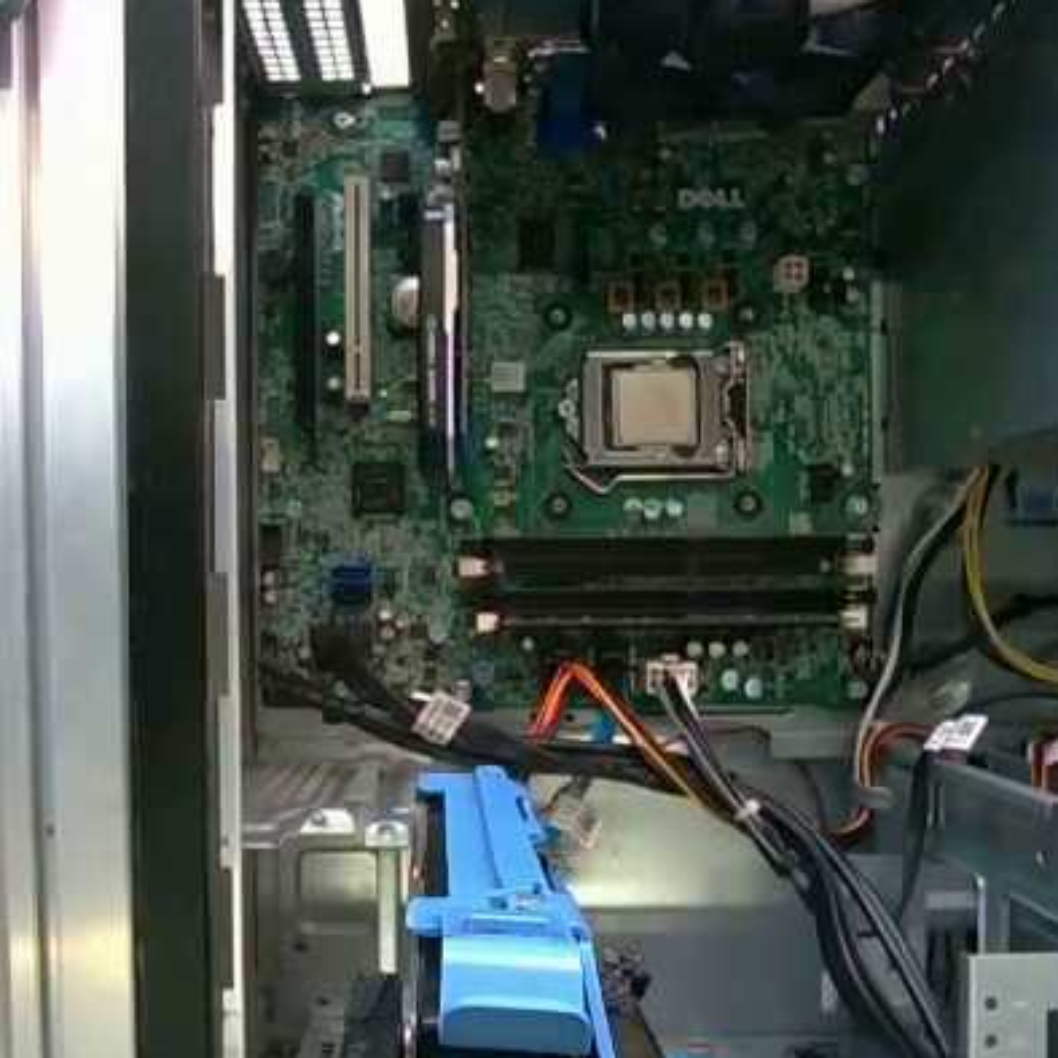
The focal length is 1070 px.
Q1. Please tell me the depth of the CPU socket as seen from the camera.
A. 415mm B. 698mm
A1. A

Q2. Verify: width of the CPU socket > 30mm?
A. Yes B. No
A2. A

